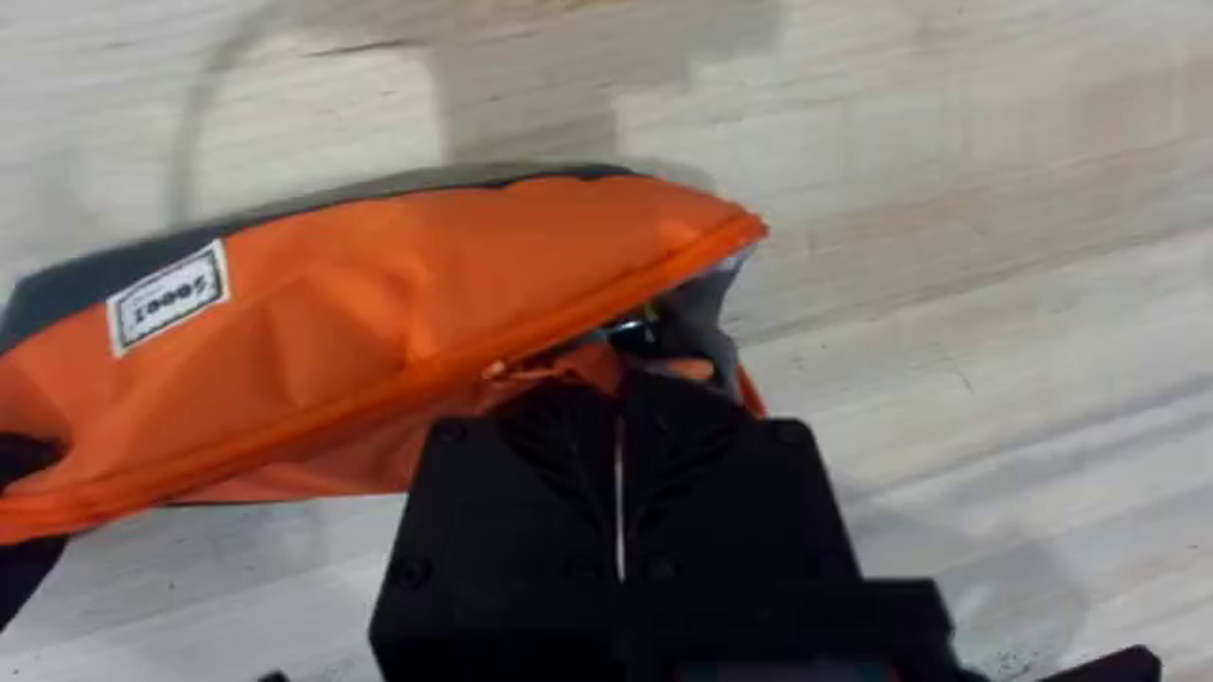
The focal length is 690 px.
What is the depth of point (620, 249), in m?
0.195
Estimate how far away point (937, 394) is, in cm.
31.7
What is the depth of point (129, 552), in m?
0.251
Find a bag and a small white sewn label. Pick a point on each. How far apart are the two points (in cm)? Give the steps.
Bag: at (241, 357), depth ≈ 19.3 cm
Small white sewn label: at (158, 304), depth ≈ 20.7 cm
Gap across the image ≈ 3.6 cm
Depth gap = 20.7 - 19.3 = 1.4 cm
Straight-line distance = √(gap across the image² + depth gap²) = √(3.6² + 1.4²) = 3.9 cm
